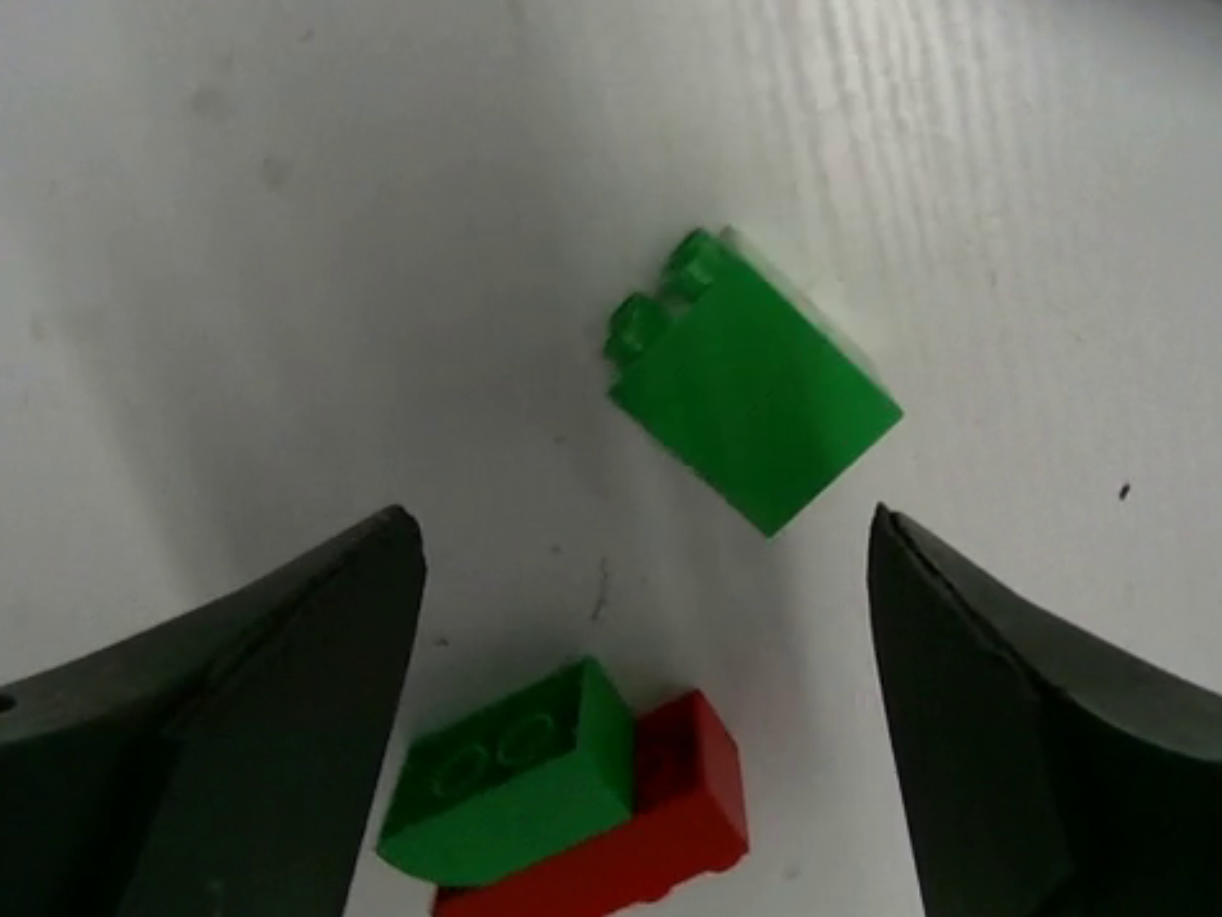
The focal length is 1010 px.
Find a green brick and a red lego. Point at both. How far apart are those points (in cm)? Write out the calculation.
Green brick: pixel (526, 777), depth: about 19.0 cm
Red lego: pixel (687, 828), depth: about 19.6 cm
Offset across the image: about 3.3 cm
Depth offset = 19.6 - 19.0 = 0.6 cm
Straight-line distance = sqrt(offset across the image^2 + depth offset^2) = sqrt(3.3^2 + 0.6^2) = 3.4 cm
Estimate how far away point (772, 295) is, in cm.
15.9
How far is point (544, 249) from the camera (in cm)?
18.6
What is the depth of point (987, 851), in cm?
9.4
